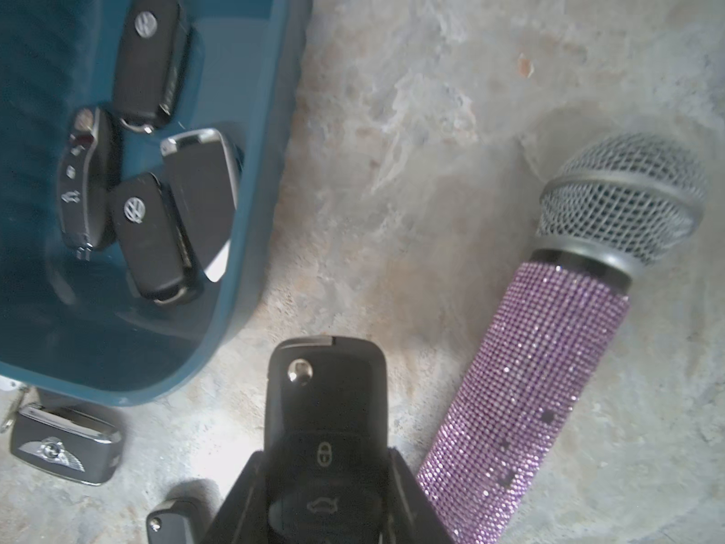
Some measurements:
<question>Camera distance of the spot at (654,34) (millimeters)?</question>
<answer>175 mm</answer>
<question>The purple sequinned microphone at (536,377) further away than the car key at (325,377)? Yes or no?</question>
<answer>yes</answer>
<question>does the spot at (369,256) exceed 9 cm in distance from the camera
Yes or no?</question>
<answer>yes</answer>
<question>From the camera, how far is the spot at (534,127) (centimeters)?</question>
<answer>17.4 cm</answer>
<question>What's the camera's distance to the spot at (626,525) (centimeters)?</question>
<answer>16.8 cm</answer>
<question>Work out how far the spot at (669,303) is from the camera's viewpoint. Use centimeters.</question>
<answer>17.1 cm</answer>
